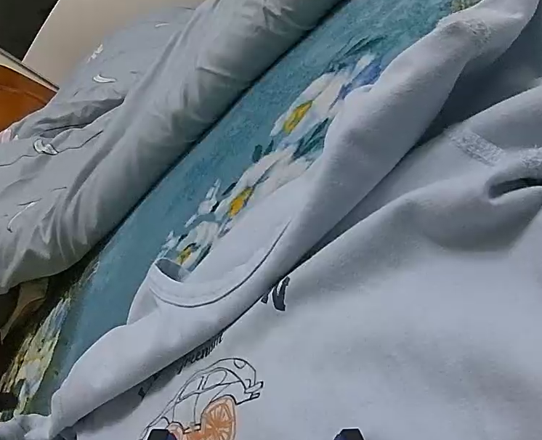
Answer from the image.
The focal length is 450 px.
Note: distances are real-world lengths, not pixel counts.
dist the point at 83,57 to the point at 242,115: 153 centimetres.
the point at 242,115/the point at 136,186 closer to camera: The point at 242,115.
farther of the point at 176,304 and the point at 129,189: The point at 129,189.
the point at 83,57 depth (from camera): 164 centimetres.
far object the point at 477,249 vs the point at 121,142: The point at 121,142.
3D distance between the point at 477,249 and the point at 129,189: 48 centimetres.
